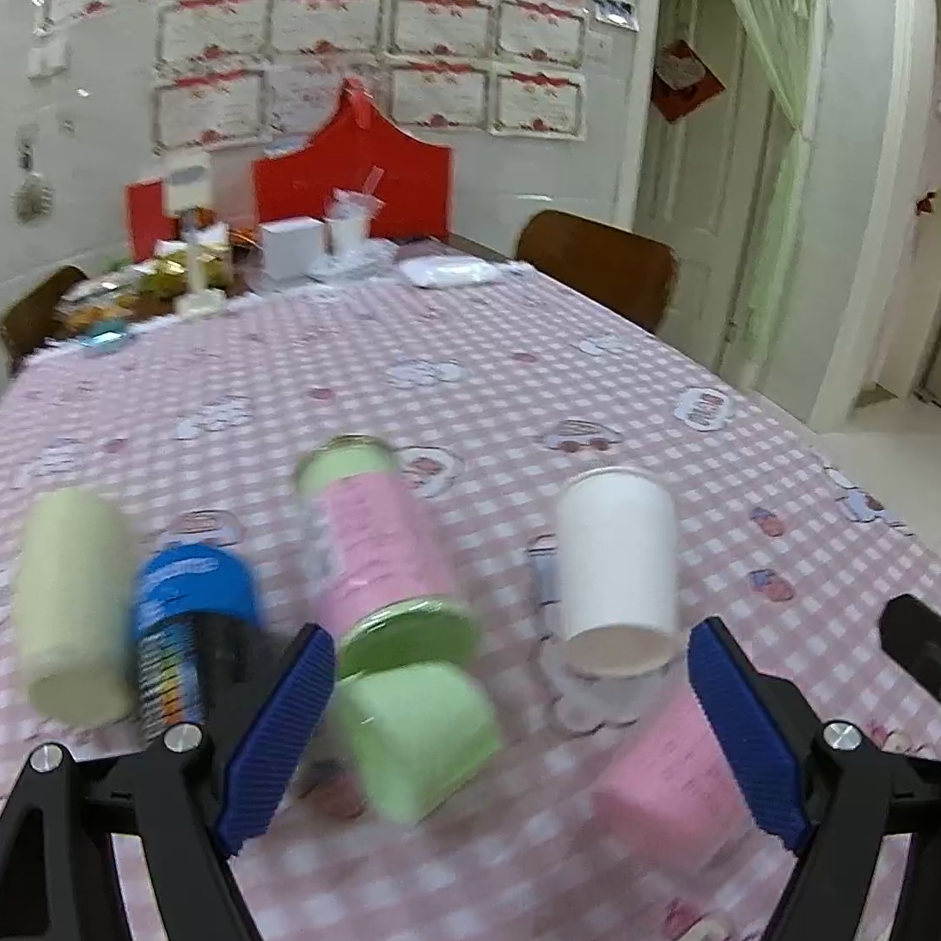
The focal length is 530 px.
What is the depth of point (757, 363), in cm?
214.6
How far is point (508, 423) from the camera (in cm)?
43.2
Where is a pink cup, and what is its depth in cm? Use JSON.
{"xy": [669, 794], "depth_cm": 15.0}
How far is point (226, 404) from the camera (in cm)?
43.0
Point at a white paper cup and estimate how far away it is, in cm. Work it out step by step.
Location: (616, 515)
Endpoints: (614, 466), (620, 676)
Span in the image = √((620 − 614)² + (676 − 466)²) = 210 px
Physical span ≈ 10.5 cm
Distance from the camera = focal length × physical span / span in the image = 530 × 10.5 / 210 = 26.5 cm
